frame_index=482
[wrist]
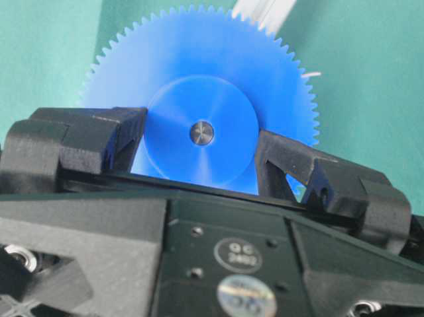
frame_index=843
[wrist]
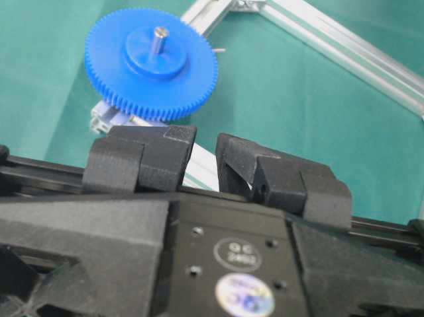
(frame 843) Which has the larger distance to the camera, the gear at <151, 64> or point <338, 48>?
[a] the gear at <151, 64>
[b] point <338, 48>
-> b
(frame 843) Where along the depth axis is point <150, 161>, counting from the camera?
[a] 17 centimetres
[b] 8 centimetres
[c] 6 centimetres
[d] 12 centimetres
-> d
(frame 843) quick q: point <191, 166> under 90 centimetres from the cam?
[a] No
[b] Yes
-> b
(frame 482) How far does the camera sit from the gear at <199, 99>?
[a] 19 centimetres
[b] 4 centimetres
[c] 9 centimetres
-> a
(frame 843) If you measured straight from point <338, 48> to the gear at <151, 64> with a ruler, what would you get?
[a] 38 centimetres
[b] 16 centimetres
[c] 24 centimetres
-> c
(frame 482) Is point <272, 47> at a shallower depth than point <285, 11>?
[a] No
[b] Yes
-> b
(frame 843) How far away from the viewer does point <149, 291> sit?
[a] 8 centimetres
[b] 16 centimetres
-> a
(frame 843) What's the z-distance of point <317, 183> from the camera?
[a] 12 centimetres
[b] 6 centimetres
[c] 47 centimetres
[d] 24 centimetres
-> a
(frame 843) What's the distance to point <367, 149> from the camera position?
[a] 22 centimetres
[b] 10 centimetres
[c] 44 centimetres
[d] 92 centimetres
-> c
